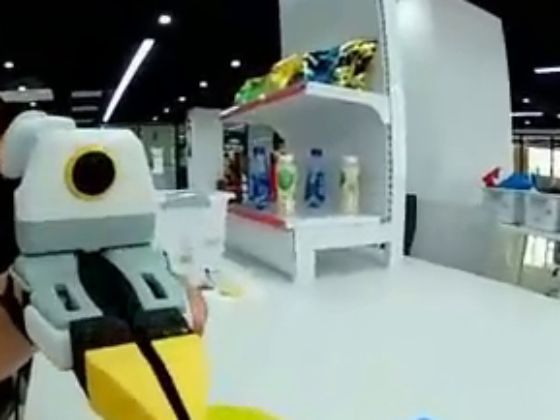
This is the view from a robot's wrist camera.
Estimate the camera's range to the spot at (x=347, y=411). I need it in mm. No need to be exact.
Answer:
479
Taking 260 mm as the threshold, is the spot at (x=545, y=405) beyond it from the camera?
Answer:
Yes.
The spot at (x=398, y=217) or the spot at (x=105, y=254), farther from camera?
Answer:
spot at (x=398, y=217)
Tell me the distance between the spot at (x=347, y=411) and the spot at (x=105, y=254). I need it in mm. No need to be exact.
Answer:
409
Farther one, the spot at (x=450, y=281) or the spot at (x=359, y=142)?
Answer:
spot at (x=359, y=142)
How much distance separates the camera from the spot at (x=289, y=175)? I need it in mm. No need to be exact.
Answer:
1177
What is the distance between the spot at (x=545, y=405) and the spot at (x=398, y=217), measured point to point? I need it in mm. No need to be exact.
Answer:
835
